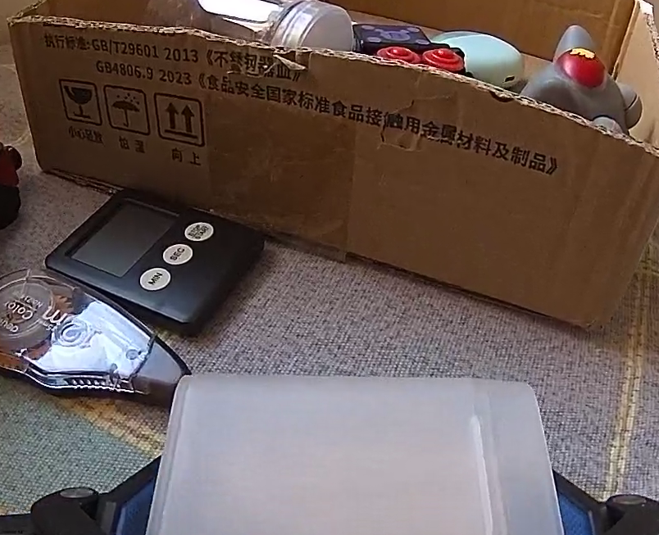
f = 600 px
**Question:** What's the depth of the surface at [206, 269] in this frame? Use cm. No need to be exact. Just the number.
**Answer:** 21

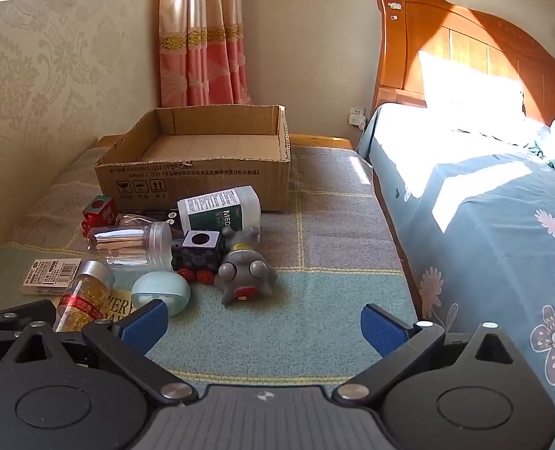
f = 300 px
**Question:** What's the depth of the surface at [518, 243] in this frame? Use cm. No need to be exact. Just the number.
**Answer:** 55

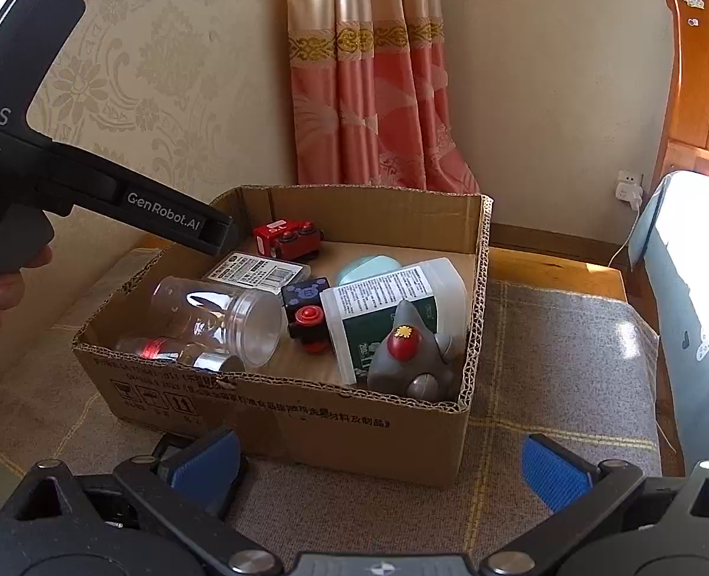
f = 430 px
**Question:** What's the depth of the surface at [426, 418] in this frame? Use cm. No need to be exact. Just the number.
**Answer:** 19

